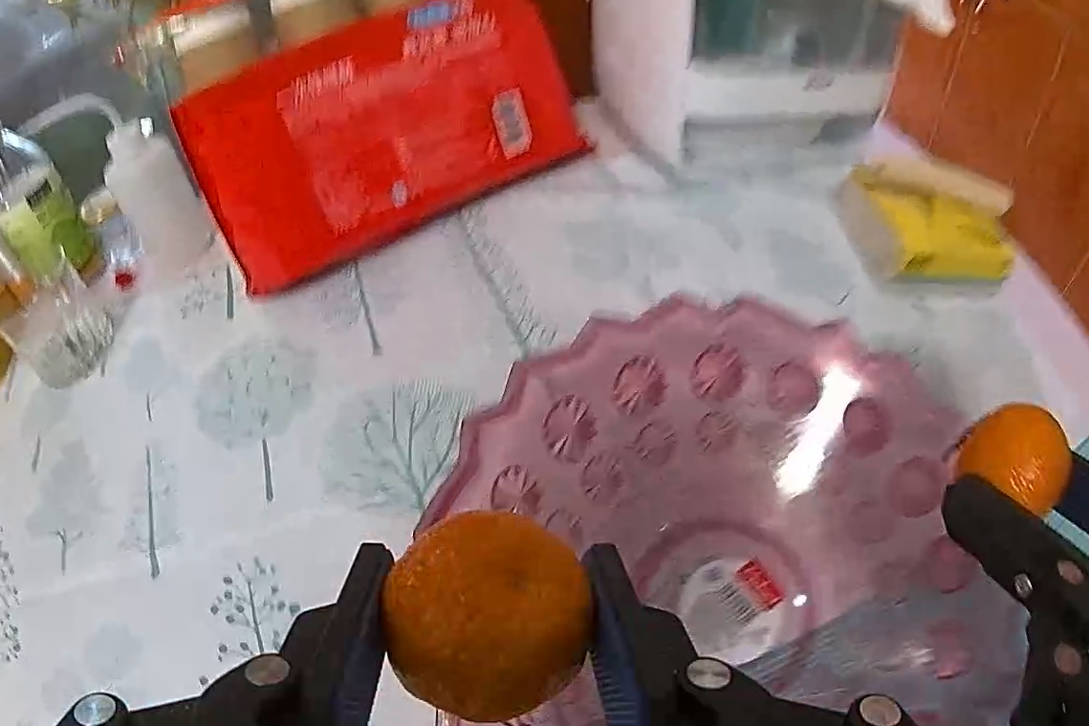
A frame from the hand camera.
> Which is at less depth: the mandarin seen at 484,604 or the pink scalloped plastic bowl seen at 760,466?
The mandarin, I think.
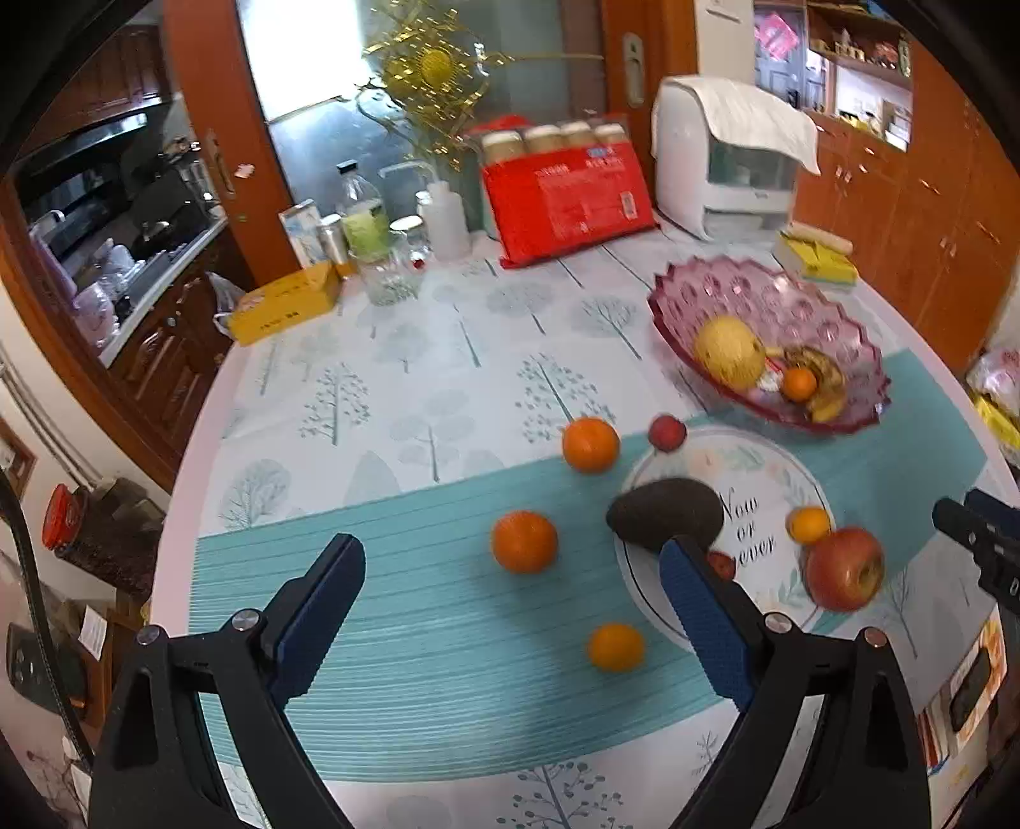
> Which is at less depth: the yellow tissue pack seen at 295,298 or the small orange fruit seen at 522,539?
The small orange fruit, I think.
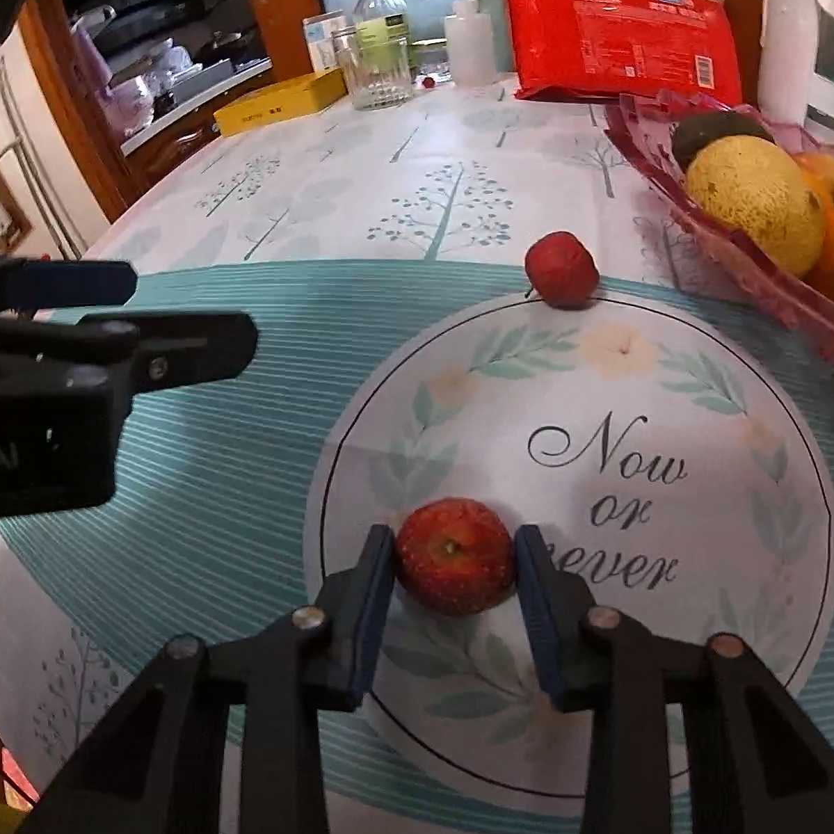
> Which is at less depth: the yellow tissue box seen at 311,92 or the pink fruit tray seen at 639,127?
The pink fruit tray, I think.
